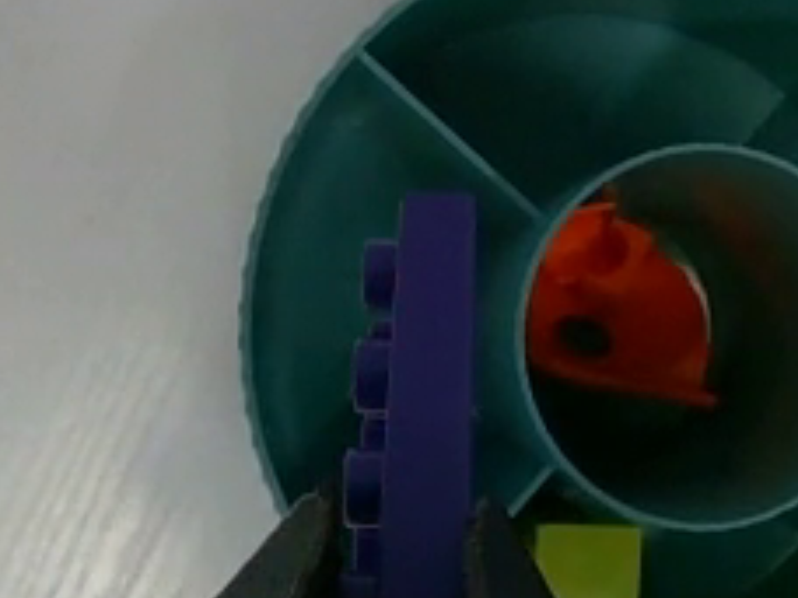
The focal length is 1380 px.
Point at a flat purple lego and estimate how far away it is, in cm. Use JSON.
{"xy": [414, 428], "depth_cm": 15.4}
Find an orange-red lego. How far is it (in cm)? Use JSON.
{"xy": [614, 309], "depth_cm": 29.3}
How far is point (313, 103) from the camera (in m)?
0.232
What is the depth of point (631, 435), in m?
0.277
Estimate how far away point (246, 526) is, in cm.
32.7
